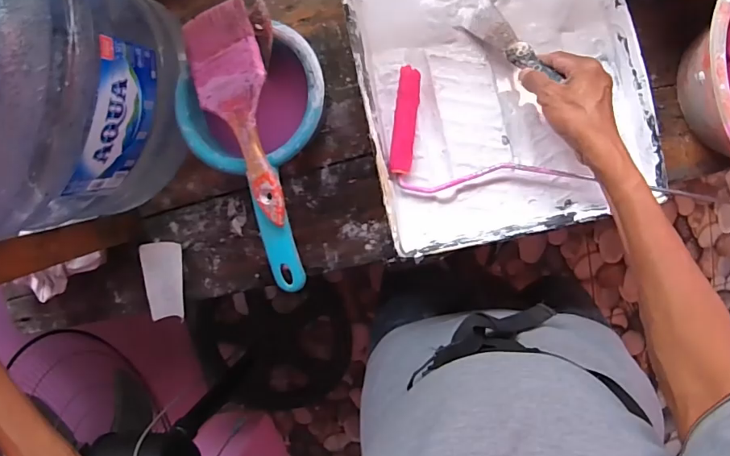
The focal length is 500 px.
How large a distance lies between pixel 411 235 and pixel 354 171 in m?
0.113

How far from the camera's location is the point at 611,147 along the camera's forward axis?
35.2 centimetres

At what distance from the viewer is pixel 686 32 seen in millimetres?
478

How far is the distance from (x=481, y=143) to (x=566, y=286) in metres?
0.342

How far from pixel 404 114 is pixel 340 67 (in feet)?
0.390

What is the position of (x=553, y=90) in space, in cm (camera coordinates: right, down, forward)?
(15.7, -11.5, 38.4)

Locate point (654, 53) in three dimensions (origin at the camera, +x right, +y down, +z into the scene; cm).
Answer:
(34.2, -20.8, 49.2)

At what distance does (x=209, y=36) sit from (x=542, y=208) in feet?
1.187

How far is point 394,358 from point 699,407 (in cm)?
31.6

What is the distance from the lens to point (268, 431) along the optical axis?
54.83 inches

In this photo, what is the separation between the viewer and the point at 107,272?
2.020 feet

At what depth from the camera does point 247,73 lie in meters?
0.407

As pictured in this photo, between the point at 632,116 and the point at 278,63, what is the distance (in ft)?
1.233

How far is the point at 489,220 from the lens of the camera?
48.0 centimetres

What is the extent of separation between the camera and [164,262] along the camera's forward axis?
0.579 meters

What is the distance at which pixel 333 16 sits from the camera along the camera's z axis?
0.532 m

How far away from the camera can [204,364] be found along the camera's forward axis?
1.399 metres

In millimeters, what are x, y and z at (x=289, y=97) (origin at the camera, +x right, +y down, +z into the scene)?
(-79, -131, 489)
